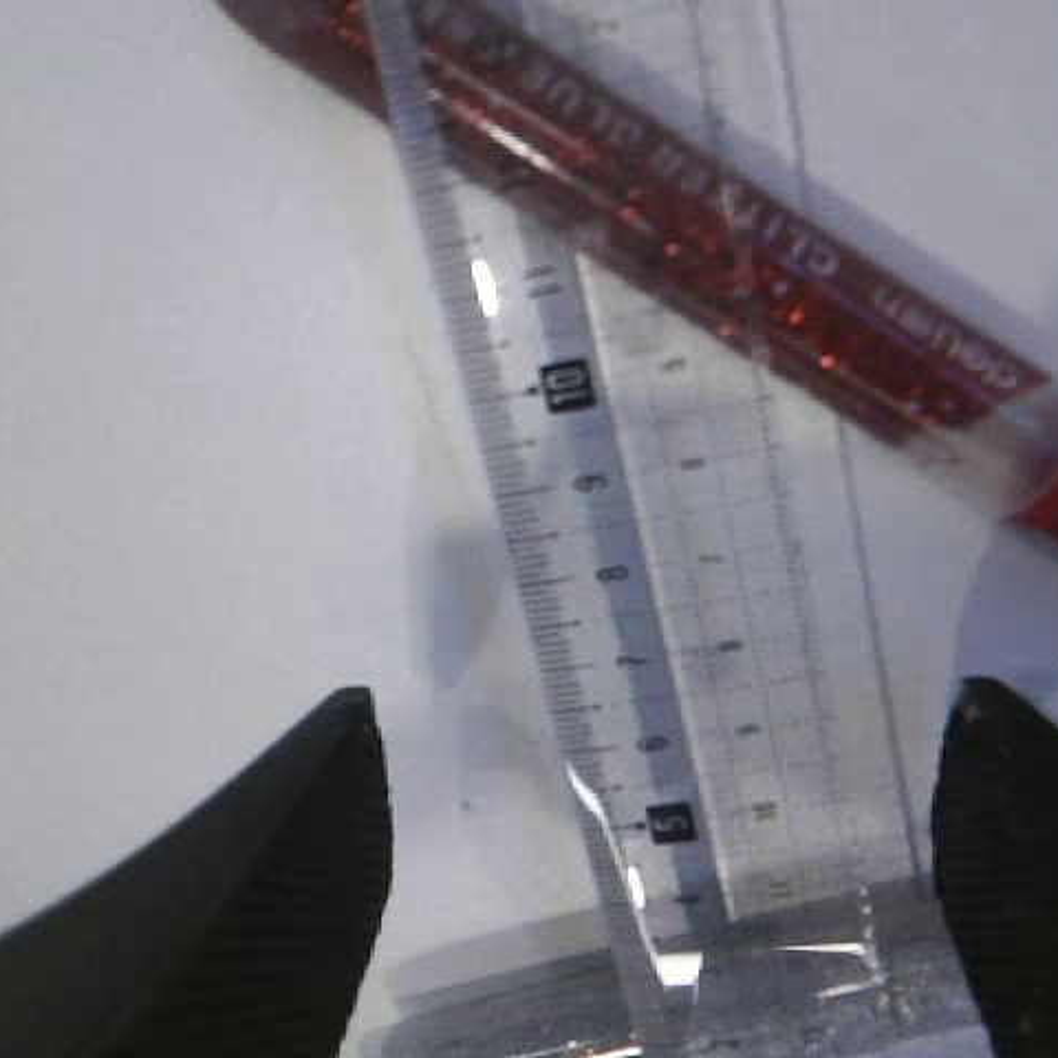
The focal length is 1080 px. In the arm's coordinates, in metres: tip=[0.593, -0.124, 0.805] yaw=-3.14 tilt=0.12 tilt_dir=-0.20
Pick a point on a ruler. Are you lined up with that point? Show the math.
Ruler: at (735, 761)
Going straight down, the gripper lands at: (658, 715)
Offset right in the image ≈ 0.008 m
Offset up in the image ≈ -0.002 m
Image right, in the arm's axes = (cos(yaw), sin(yaw)) = (cos(-3.14), sin(-3.14)) = (-1.000, -0.002)
Image up, in the arm's axes = (-sin(yaw), cos(yaw)) = (0.002, -1.000)
Move = offset right × image right + offset up × image up = 0.008 × (-1.000, -0.002) + (-0.002) × (0.002, -1.000) = (-0.008, 0.002) m
Target = tip + move = (0.593, -0.124) + (-0.008, 0.002) = (0.585, -0.122) m
Length of the move = √((-0.008)² + 0.002²) = 0.008 m
Lined up (within 0.02 m)? 0.008 < 0.02, so yes
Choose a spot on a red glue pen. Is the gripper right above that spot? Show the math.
Red glue pen: at (534, 126)
Going straight down, the gripper lands at: (658, 715)
Offset right in the image ≈ -0.012 m
Offset up in the image ≈ 0.063 m
Image right, in the arm's axes = (cos(yaw), sin(yaw)) = (cos(-3.14), sin(-3.14)) = (-1.000, -0.002)
Image up, in the arm's axes = (-sin(yaw), cos(yaw)) = (0.002, -1.000)
Move = offset right × image right + offset up × image up = -0.012 × (-1.000, -0.002) + 0.063 × (0.002, -1.000) = (0.012, -0.063) m
Target = tip + move = (0.593, -0.124) + (0.012, -0.063) = (0.605, -0.187) m
Length of the move = √(0.012² + (-0.063)²) = 0.064 m
Lined up (within 0.02 m)? 0.064 ≥ 0.02, so no
